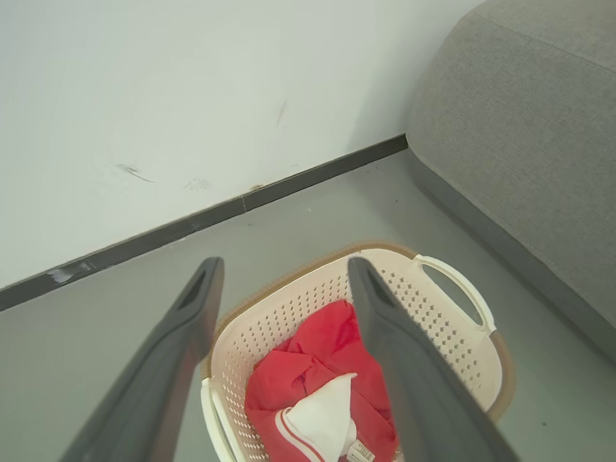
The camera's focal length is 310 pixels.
Input: I need the actual distance from the point at [186, 251] to the point at [302, 321], not the on-screen one. Tell me briefly.
Output: Around 0.288 metres.
Input: I need the actual distance from the point at [192, 261] to the point at [459, 38], not the on-screen one. Tell me briefly.
Output: Around 0.558 metres.
Input: I need the actual distance from the point at [56, 246] to the point at [297, 22], not the on-screen one. Tell me briefly.
Output: Around 0.518 metres.
Input: Which of these is closer to the viewer: the point at [302, 321] or the point at [351, 68]? Answer in a sentence.
Output: The closer one is the point at [302, 321].
Input: What's the depth to the point at [186, 251]? Answer in a sentence.
Output: I'd say 0.594 metres.
Input: Depth reading at the point at [297, 22]? Tell me briefly.
Output: Roughly 0.439 metres from the viewpoint.
